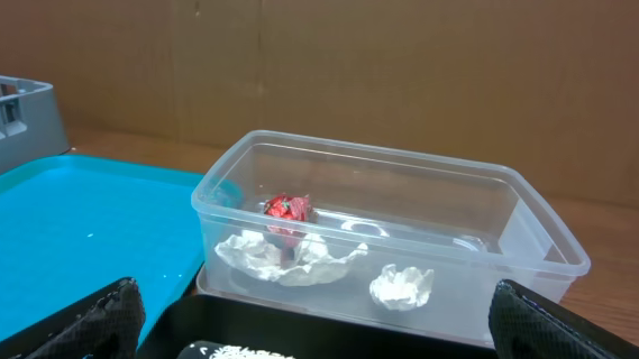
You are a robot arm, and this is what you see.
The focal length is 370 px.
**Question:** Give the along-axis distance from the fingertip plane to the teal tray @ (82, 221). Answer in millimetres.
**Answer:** 273 millimetres

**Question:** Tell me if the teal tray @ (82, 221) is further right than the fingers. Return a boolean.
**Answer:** false

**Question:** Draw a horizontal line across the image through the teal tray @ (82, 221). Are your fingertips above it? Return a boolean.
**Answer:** false

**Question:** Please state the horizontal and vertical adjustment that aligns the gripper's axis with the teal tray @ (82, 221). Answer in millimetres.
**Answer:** left 266 millimetres; down 159 millimetres

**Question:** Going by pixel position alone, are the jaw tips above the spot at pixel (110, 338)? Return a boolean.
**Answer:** true

